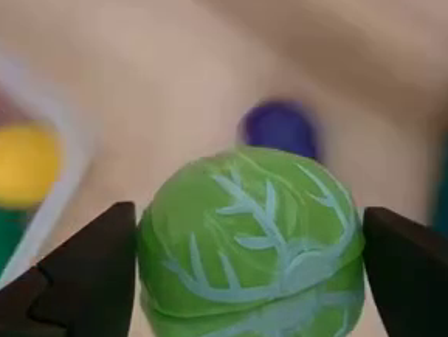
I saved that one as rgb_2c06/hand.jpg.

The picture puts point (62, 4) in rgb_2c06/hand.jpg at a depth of 268mm.
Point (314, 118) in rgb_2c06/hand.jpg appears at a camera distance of 256mm.
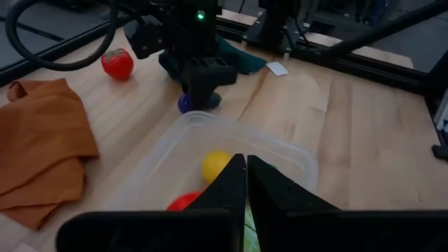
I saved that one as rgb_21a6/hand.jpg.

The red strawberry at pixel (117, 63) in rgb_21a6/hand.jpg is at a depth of 399mm.
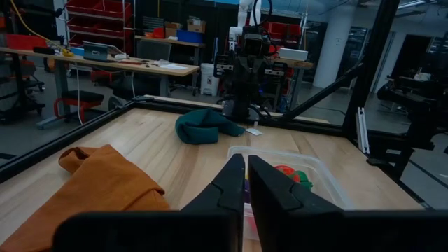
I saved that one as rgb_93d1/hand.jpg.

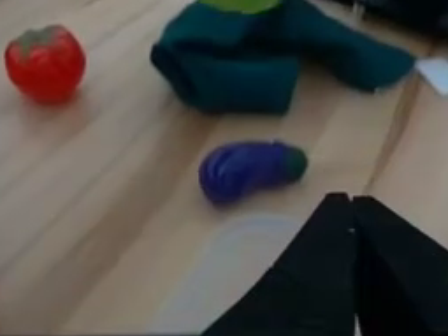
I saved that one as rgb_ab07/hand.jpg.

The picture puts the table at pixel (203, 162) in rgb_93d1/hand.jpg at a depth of 488mm.
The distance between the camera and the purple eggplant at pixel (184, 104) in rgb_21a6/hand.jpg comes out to 363mm.
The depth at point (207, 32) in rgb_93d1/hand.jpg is 4715mm.
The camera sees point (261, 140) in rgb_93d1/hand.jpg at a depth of 650mm.
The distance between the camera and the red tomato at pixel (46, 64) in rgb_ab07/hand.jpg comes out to 412mm.
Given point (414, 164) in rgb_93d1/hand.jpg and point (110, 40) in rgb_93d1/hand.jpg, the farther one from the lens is point (110, 40) in rgb_93d1/hand.jpg.
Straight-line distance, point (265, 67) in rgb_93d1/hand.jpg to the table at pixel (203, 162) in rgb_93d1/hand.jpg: 282mm.
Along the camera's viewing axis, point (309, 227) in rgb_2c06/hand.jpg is 95mm out.
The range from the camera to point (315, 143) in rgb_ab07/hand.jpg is 423mm.
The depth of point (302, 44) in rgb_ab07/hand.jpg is 458mm.
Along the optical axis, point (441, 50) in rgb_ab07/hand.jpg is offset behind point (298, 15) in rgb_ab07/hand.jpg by 69mm.
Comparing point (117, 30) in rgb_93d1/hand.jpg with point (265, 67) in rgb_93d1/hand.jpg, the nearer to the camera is point (265, 67) in rgb_93d1/hand.jpg.
